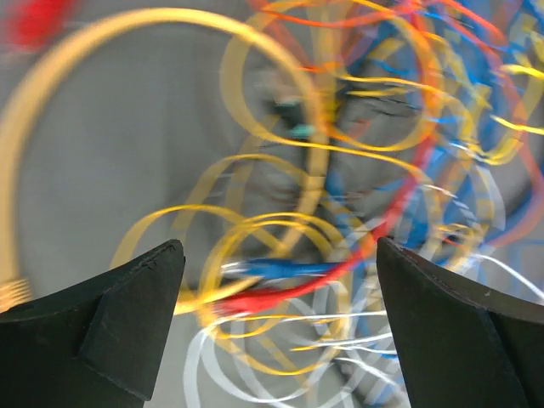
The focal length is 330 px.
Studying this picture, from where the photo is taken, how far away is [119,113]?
0.17m

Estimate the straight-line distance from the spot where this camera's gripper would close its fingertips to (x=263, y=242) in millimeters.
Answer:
61

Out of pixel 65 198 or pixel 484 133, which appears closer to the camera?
pixel 65 198

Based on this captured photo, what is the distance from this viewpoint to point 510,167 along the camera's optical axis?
28.6 cm

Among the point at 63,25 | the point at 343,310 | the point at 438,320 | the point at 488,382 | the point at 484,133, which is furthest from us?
the point at 484,133

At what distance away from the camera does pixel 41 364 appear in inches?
2.44

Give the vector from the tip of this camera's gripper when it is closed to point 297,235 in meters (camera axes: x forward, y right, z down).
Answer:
(0.064, 0.013, 0.000)

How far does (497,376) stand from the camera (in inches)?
2.60

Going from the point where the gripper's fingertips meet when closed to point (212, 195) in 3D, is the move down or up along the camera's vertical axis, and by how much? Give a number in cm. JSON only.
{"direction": "up", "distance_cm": 2.4}

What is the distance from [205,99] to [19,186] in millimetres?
100

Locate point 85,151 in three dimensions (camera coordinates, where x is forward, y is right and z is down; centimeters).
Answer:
(16.5, -9.6, -2.6)

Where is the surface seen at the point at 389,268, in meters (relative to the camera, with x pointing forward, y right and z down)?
(0.131, 0.045, 0.025)

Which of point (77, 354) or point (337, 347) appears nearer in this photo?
point (77, 354)

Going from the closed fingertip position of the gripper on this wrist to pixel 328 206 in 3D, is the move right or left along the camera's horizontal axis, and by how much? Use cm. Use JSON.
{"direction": "right", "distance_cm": 3.3}

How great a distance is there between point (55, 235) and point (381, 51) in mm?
217

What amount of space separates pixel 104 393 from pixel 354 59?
0.21 metres

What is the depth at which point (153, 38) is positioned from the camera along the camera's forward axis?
16.6cm

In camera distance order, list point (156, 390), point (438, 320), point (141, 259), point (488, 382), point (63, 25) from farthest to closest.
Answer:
1. point (156, 390)
2. point (63, 25)
3. point (141, 259)
4. point (438, 320)
5. point (488, 382)

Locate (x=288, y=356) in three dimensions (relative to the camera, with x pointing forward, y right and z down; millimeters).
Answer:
(230, 8, 106)

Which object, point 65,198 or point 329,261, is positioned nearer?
point 65,198

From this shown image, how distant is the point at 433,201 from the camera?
0.26 metres

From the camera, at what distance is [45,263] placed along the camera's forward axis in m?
0.17

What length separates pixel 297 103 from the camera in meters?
0.19

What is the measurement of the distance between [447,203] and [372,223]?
7.5 cm

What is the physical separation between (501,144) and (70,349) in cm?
32.2

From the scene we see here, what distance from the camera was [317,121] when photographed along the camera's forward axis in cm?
19.7

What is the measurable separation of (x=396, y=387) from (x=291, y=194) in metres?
0.20
